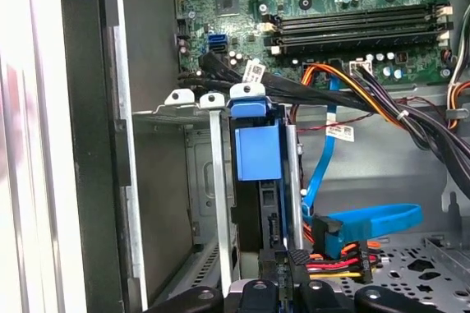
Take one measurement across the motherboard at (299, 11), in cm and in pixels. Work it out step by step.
Physical span ~ 23.9 cm
Edge pixels: (177, 11), (450, 11)
Apparent span = 450 - 177 = 273 px
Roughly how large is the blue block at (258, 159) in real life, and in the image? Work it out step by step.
Physical span ~ 2.5 cm
Edge pixels: (256, 127), (260, 179)
Apparent span = sqrt((260 - 256)**2 + (179 - 127)**2) = 52 px
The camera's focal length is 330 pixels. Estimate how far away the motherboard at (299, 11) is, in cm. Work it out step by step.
Depth = focal length * physical span / apparent span = 330 * 23.9 / 273 = 28.9 cm
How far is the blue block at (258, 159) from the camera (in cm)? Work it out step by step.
Depth = focal length * physical span / apparent span = 330 * 2.5 / 52 = 15.9 cm
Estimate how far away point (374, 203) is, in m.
0.312
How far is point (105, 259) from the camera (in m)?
0.150
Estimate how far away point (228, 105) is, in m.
0.162
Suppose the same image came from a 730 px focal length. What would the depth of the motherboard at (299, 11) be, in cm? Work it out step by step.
Depth = focal length * physical span / apparent span = 730 * 23.9 / 273 = 63.9 cm
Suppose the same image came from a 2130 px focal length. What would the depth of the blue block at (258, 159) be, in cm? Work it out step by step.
Depth = focal length * physical span / apparent span = 2130 * 2.5 / 52 = 102.4 cm
